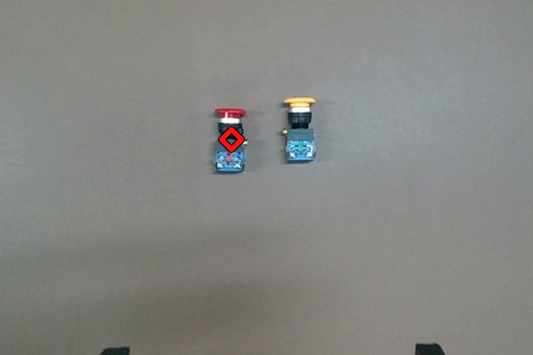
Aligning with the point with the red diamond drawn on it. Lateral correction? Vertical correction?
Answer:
0.074 m to the left, then 0.057 m up.
